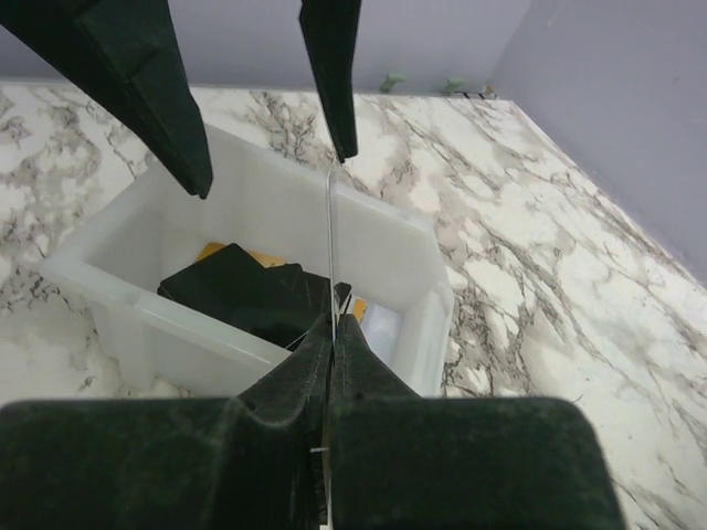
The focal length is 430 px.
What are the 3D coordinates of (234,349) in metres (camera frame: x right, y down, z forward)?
(-0.046, 0.031, 0.163)

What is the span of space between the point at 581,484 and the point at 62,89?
16.82 inches

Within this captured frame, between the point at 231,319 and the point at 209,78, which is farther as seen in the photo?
the point at 209,78

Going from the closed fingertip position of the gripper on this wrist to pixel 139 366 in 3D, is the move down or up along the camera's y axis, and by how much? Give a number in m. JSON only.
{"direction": "down", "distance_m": 0.026}

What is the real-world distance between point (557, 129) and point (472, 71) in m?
0.147

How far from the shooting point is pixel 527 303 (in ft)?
1.136

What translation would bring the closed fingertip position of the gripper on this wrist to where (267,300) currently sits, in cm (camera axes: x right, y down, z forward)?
(-4.4, -0.1, 9.6)

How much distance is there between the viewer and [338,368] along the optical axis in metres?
0.096

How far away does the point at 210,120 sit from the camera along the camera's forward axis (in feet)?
1.217

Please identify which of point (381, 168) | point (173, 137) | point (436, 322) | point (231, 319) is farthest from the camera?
point (381, 168)

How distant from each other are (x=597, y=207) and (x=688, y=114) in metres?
0.120

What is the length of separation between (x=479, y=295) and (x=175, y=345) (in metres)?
0.230

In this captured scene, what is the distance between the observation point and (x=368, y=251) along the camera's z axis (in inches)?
10.13

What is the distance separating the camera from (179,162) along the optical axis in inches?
5.71

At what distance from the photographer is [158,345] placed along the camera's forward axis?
188 mm

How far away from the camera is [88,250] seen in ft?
0.556

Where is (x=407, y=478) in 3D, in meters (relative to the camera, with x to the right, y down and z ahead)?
(0.003, 0.015, 0.030)

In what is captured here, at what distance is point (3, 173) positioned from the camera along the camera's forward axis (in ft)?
0.901

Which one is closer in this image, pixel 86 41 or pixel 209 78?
pixel 86 41

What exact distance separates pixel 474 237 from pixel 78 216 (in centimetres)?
29.9

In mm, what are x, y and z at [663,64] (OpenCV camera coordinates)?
(316, -210, 442)

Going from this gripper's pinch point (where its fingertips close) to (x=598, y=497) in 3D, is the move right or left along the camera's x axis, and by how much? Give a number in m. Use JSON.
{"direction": "right", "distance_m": 0.022}

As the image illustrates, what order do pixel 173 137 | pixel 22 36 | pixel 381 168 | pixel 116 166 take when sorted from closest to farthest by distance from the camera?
pixel 22 36, pixel 173 137, pixel 116 166, pixel 381 168

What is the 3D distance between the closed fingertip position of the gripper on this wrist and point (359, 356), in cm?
4.6

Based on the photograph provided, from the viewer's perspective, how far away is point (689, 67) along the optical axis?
42.4cm

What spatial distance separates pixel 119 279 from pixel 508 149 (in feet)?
1.490

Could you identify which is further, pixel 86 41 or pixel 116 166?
pixel 116 166
